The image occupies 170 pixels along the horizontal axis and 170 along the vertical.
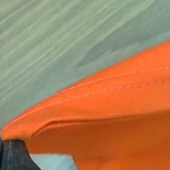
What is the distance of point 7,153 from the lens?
107 mm

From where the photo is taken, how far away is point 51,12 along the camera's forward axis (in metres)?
0.295

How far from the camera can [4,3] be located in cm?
30.2

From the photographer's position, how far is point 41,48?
11.51 inches

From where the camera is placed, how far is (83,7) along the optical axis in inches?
11.49

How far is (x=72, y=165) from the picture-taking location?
0.908ft

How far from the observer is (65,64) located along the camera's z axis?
0.288 meters

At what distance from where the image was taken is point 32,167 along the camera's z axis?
0.095m

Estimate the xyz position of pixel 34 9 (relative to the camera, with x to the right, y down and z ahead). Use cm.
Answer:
(-4.6, -6.9, 29.7)

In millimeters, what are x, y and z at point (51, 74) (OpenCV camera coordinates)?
(-30, -9, 288)

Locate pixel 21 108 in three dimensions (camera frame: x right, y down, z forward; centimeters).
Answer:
(-5.7, 2.1, 28.8)

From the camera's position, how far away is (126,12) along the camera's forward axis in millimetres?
287
